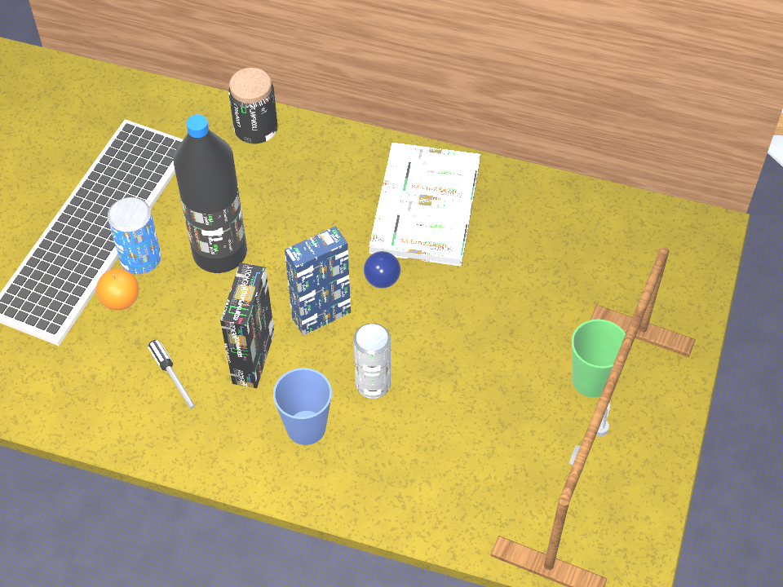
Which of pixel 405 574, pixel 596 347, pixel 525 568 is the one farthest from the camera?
pixel 405 574

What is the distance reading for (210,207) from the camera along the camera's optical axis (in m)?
2.05

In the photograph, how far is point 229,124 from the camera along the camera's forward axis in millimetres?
2363

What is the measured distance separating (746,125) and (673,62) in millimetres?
181

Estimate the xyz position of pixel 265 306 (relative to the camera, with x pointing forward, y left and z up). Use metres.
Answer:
(2.026, 0.185, -0.019)

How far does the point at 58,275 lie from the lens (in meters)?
2.17

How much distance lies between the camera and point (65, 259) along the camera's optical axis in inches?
85.95

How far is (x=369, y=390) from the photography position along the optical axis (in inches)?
80.23

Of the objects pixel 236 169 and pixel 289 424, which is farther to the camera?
pixel 236 169

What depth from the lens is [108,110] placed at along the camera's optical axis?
93.75 inches

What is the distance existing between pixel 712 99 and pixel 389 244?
606 millimetres

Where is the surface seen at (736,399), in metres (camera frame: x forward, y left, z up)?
(2.943, -0.738, -0.227)

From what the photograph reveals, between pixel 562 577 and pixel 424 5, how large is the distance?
1001 millimetres

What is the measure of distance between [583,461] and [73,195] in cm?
99.1

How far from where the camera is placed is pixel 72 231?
87.22 inches

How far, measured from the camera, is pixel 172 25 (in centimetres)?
257.6
